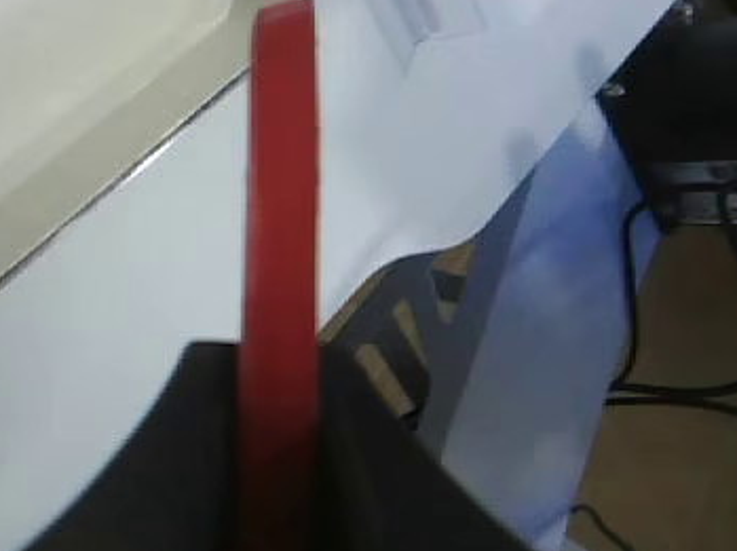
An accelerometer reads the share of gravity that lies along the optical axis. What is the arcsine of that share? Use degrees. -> 45
